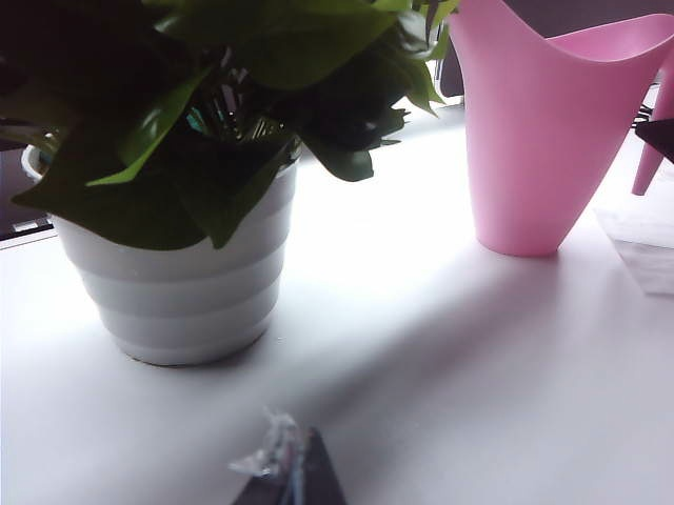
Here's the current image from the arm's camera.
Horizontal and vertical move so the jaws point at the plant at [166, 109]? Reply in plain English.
Roughly 4.7 centimeters to the left and 4.6 centimeters up.
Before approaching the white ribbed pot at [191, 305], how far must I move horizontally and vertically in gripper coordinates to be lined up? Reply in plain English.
The in-plane displacement from the gripper axis to the white ribbed pot at [191, 305] amounts to 8.4 centimeters to the left and 8.4 centimeters down.
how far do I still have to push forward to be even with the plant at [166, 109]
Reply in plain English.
Around 8.7 centimeters to go.
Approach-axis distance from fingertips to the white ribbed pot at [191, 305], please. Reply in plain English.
16.7 centimeters along the approach axis.
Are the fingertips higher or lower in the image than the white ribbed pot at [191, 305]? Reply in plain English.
In the image, the fingertips appear lower than the white ribbed pot at [191, 305].
